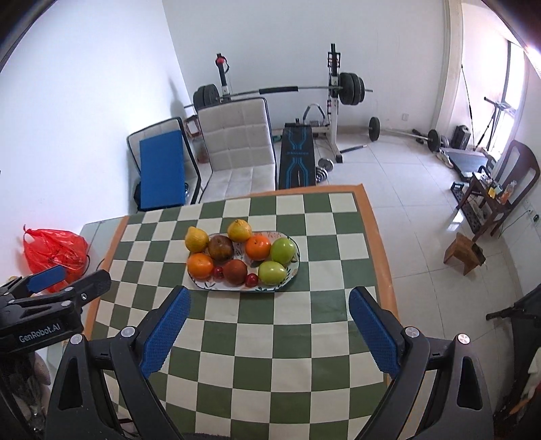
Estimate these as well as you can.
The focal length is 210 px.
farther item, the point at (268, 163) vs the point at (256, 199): point at (268, 163)
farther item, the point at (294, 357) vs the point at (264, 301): point at (264, 301)
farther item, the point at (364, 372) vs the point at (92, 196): point at (92, 196)
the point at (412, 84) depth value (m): 1.498
